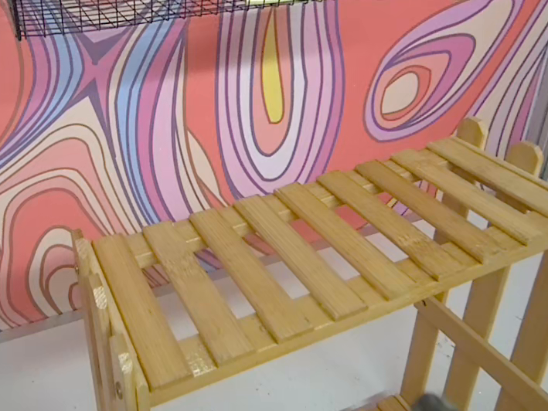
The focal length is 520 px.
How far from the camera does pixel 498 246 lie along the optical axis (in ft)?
1.064

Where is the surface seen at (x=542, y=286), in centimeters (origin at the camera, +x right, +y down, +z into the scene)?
(16.5, 4.4, 40.3)

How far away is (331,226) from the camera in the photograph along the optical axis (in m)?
0.323

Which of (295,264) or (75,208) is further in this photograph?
(75,208)

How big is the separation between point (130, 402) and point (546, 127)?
0.880 meters

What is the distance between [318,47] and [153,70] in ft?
0.728

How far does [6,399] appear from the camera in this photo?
0.522m

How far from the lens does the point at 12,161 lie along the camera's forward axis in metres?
0.524

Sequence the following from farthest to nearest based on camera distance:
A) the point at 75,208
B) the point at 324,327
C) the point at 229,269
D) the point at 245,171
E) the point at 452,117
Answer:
the point at 452,117
the point at 245,171
the point at 75,208
the point at 229,269
the point at 324,327

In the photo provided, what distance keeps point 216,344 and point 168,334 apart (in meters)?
0.023

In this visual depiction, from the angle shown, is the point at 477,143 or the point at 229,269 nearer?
the point at 229,269

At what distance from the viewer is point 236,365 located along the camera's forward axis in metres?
0.243

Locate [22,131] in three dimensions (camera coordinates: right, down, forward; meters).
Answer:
(-0.273, -0.073, 0.516)

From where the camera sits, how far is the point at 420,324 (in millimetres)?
526

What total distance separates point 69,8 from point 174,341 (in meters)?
0.377

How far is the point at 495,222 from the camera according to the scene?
1.121 ft

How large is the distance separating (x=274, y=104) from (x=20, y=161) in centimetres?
32.6

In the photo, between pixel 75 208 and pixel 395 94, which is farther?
pixel 395 94

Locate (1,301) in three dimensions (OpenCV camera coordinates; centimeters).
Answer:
(-33.3, 11.3, 59.4)

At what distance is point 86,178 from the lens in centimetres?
58.4

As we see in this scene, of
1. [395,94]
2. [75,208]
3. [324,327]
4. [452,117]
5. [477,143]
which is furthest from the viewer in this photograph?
[452,117]

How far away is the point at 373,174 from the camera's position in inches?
14.67

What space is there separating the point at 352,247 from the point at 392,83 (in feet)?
1.655
